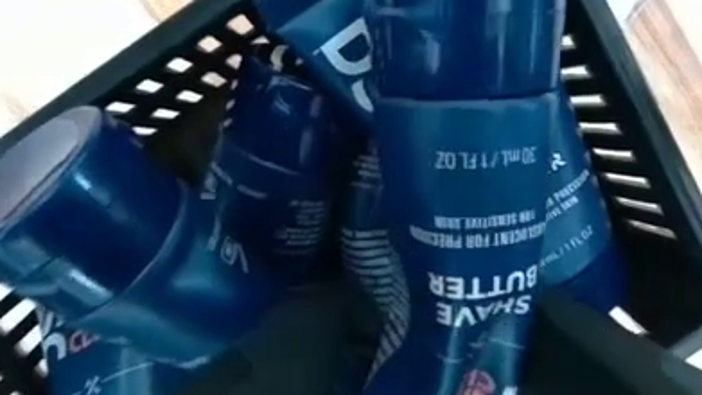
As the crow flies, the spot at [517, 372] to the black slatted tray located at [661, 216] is 2.2 in.
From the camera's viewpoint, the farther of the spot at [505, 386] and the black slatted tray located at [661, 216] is the black slatted tray located at [661, 216].
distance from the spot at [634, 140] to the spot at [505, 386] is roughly 2.2 in
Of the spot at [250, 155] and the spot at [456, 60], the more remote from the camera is the spot at [250, 155].
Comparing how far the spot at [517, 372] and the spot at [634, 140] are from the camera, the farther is the spot at [634, 140].
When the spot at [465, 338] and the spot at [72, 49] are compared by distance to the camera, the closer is the spot at [465, 338].
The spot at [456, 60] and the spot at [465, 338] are 1.5 in apart.
